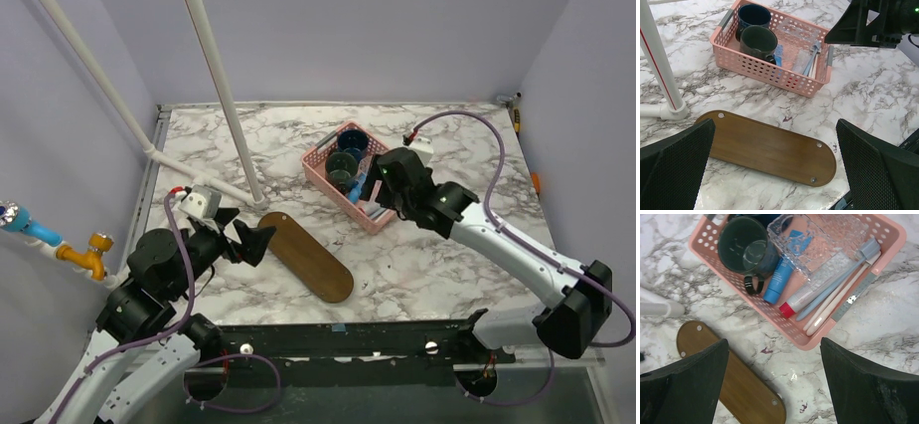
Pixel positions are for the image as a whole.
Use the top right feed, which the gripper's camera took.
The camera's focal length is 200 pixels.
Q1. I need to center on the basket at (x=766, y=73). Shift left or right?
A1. left

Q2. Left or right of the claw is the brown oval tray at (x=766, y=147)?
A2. left

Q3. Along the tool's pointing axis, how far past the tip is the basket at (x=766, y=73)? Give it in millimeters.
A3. 289

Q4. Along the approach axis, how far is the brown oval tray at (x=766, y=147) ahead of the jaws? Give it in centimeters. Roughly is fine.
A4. 11

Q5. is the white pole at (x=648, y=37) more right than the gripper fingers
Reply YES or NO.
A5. NO

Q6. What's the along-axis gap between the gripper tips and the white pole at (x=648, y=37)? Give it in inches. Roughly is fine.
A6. 5

